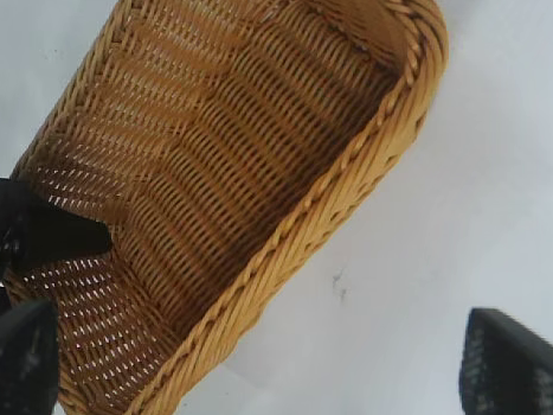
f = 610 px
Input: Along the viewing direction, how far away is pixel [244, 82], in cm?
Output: That's 39 cm.
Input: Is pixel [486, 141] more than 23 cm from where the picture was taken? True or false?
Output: true
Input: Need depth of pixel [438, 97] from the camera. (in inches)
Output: Close to 13 in.
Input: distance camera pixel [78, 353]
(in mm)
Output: Its depth is about 349 mm.
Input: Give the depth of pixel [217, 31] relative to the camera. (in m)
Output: Somewhere near 0.38 m.
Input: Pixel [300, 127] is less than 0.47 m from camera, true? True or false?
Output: true
